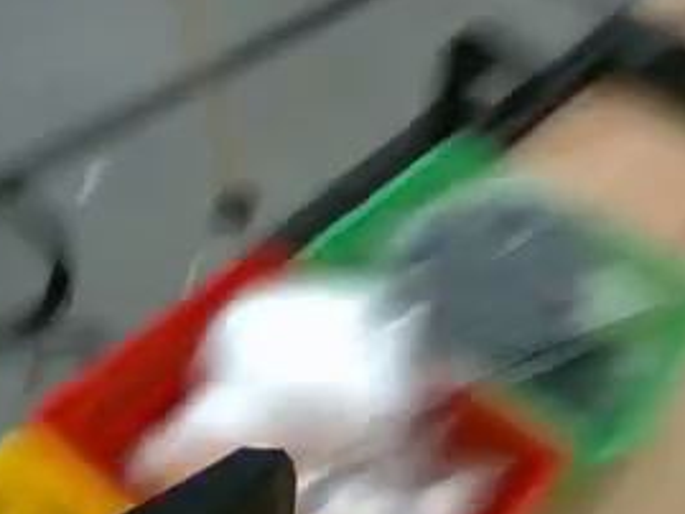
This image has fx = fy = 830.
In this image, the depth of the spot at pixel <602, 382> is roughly 0.31 metres.
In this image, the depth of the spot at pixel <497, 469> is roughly 0.28 metres.
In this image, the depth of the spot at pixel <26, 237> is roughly 1.59 metres.
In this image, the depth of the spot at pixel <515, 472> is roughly 0.28 metres.
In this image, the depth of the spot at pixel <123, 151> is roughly 1.80 metres.
